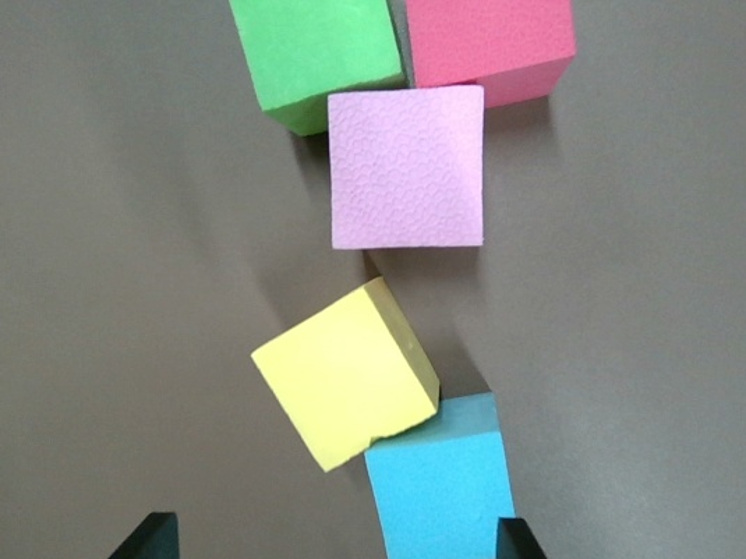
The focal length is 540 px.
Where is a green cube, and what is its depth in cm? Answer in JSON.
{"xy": [310, 56], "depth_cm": 21.0}
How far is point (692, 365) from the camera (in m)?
0.27
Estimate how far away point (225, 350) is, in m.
0.30
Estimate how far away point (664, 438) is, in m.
0.27
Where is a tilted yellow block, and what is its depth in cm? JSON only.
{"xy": [345, 374], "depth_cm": 23.0}
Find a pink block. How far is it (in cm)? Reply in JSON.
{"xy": [409, 167], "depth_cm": 20.9}
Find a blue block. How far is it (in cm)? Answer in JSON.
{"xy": [438, 481], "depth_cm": 23.2}
